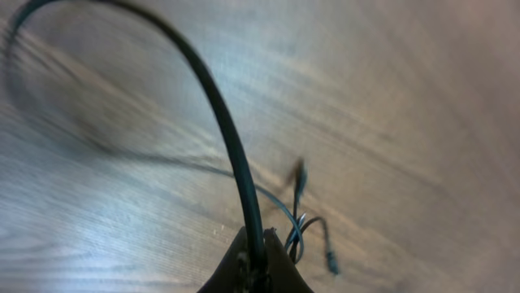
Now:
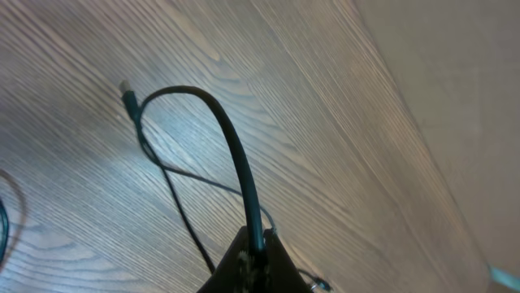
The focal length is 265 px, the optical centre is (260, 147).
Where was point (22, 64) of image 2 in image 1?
out of view
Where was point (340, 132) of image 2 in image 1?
[370, 12]
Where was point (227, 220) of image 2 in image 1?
[197, 168]
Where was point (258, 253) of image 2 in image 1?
on the gripper
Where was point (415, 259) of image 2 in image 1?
[494, 191]
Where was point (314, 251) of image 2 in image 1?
[338, 196]
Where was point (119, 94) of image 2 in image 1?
out of view
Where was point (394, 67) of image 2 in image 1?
out of view
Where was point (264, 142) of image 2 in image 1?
[233, 43]
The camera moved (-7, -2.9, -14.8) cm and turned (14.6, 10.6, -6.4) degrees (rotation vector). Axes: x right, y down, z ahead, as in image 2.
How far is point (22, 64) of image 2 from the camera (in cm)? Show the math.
Match in image 1: out of view, so can't triangulate
Estimated depth ≈ 26.0 cm
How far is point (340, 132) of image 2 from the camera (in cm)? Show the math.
Match in image 1: (370, 12)
Lens distortion: small
With the camera's turn undone = (370, 12) rotated by (-14.6, -10.6, 6.4) degrees = (318, 102)
Shift in y = 102 - 132 = -30 px
Pixels from centre = 102 - 147 = -45 px
Depth = (focal length · move down - pixels from centre · move ahead) / shift = (265 · (-2.9) - (-45) · (-14.8)) / (-30) = (-768.5 - 666) / (-30) = -1434.5 / (-30) = 47.8 cm
